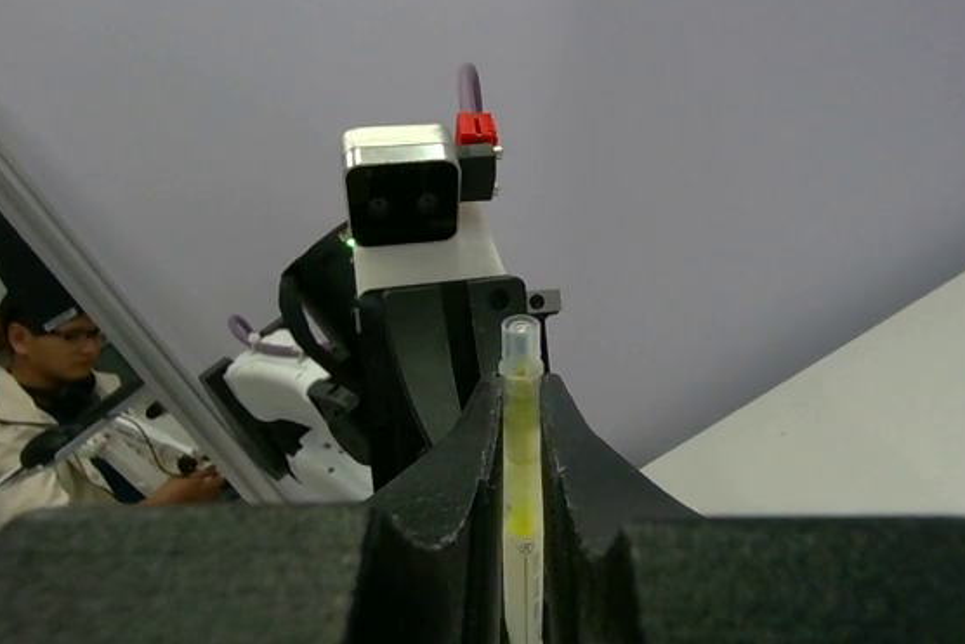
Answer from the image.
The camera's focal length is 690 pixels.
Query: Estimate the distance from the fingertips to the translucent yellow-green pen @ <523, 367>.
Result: 1.1 cm.
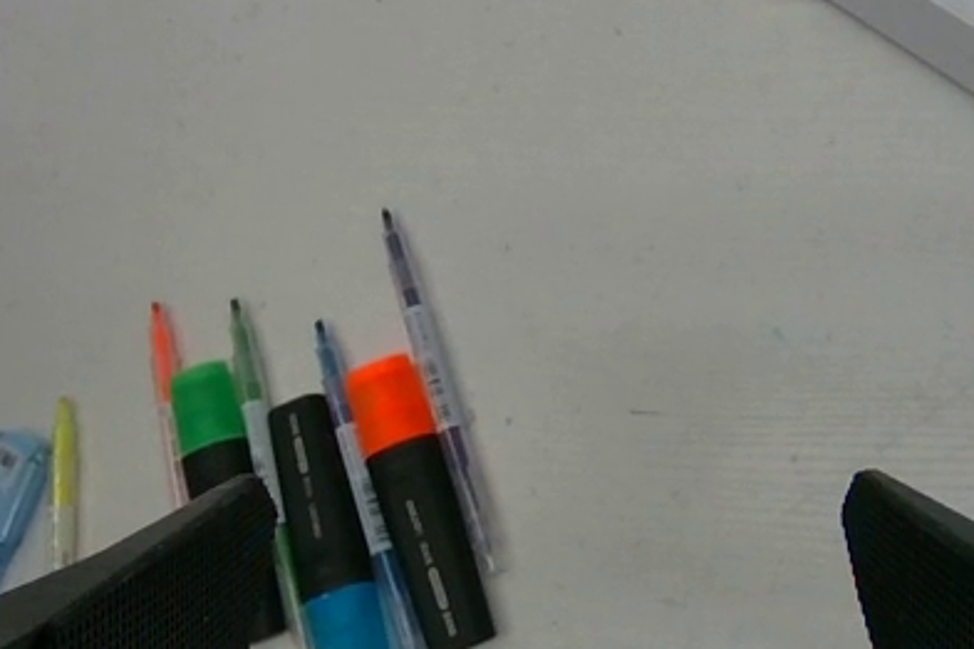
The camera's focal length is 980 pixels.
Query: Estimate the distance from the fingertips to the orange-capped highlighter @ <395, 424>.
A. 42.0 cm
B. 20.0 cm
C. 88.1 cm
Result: B
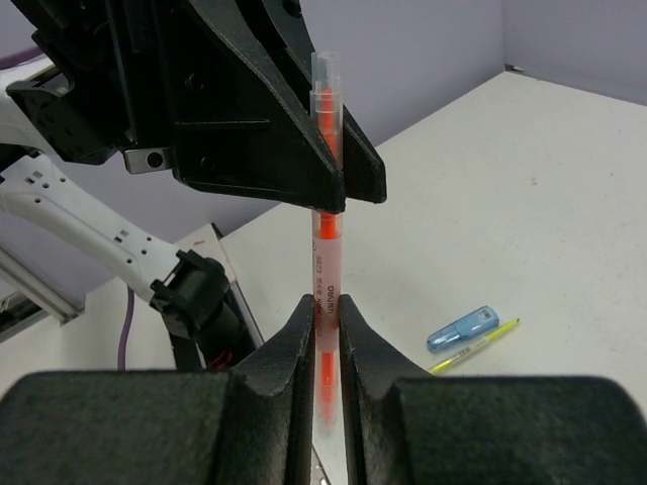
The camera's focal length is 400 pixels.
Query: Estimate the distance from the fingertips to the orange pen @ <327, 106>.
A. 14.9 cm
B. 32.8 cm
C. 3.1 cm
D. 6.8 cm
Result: D
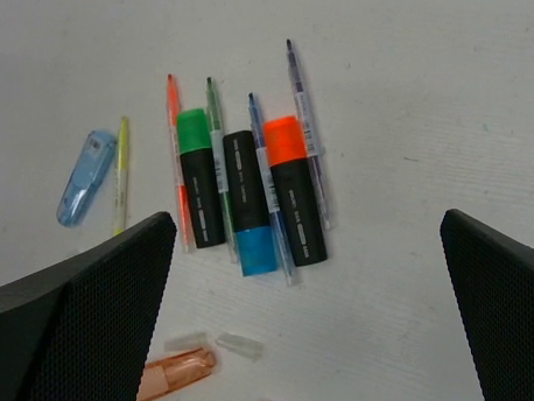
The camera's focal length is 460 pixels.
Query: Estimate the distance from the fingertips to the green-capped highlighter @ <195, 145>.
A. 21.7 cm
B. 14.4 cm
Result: A
